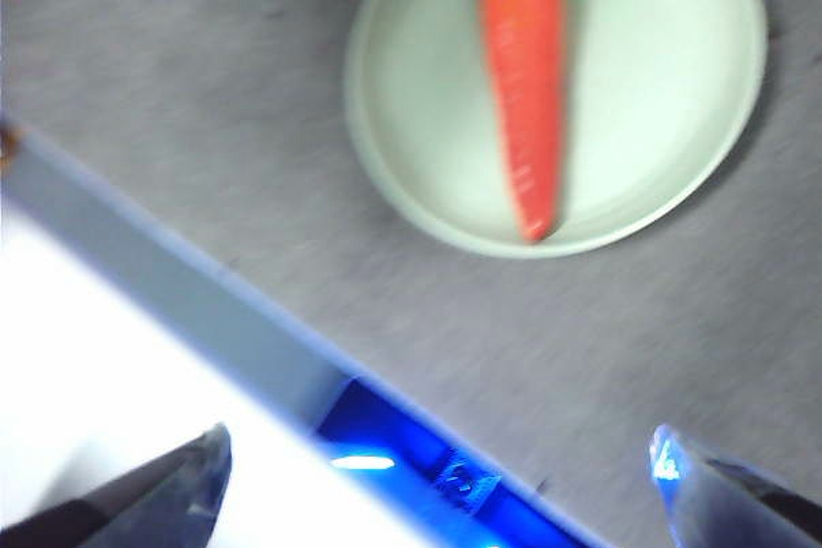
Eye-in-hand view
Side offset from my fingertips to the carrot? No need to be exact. right 36 millimeters
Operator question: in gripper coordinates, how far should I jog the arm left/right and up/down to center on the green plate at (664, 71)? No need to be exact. right 108 millimeters, up 79 millimeters
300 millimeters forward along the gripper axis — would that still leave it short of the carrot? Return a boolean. false
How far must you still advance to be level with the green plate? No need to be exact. 215 millimeters
